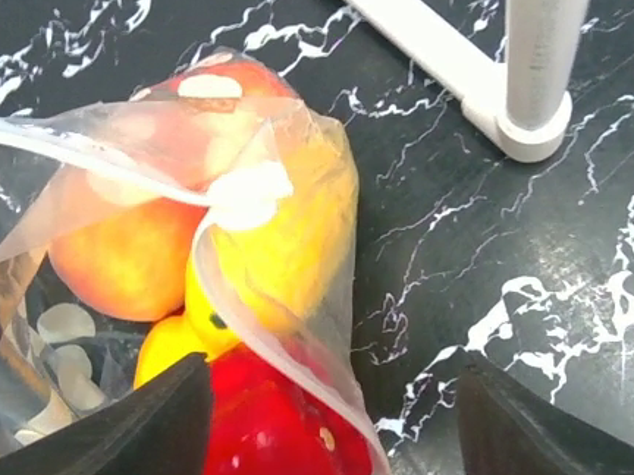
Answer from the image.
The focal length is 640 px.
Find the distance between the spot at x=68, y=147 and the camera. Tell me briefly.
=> 15.1 cm.
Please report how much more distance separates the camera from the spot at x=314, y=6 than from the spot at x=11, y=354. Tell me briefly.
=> 18.4 cm.
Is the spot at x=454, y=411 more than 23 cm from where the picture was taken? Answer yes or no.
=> yes
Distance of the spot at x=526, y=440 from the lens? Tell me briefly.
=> Looks like 8.9 cm.
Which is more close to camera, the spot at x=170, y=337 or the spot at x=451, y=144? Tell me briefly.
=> Closer: the spot at x=170, y=337
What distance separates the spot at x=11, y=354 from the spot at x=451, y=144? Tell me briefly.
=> approx 24.2 cm
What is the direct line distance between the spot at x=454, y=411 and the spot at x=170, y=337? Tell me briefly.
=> Straight line: 15.2 cm.
